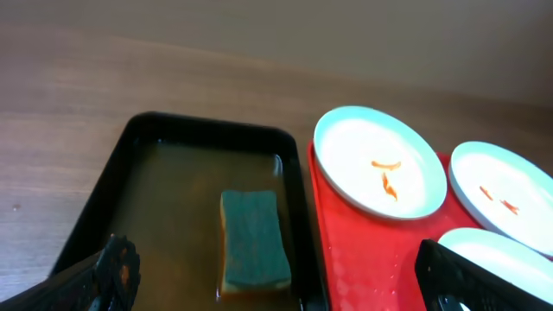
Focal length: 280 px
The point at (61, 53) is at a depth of 42.7 cm.
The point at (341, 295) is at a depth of 24.7 cm.
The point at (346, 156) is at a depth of 37.4 cm.
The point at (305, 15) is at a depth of 53.4 cm.
